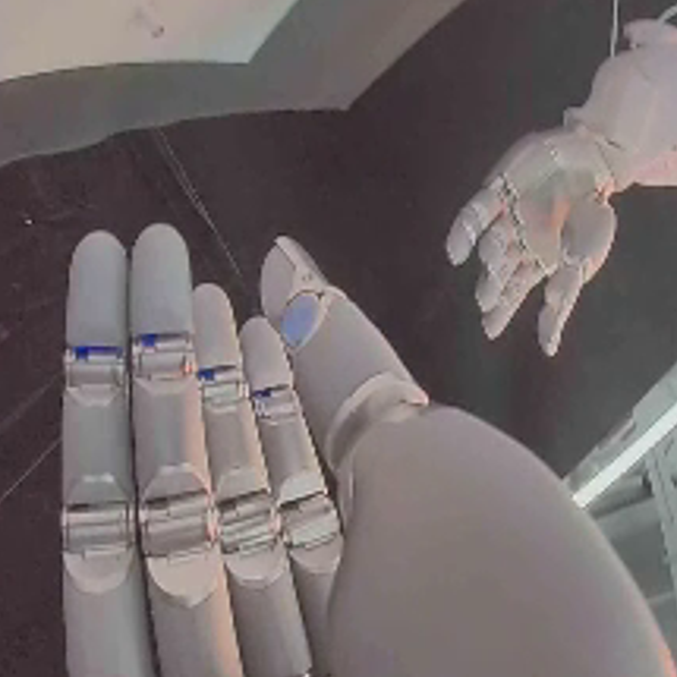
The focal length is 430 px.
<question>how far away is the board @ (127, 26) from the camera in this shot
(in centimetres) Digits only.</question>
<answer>23.6</answer>
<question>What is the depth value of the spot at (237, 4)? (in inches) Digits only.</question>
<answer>12.0</answer>
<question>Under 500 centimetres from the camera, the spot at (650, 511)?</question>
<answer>yes</answer>
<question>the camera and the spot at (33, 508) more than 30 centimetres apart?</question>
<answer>yes</answer>
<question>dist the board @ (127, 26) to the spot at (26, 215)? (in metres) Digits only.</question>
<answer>0.583</answer>
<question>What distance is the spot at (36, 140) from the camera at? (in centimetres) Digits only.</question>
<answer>24.7</answer>
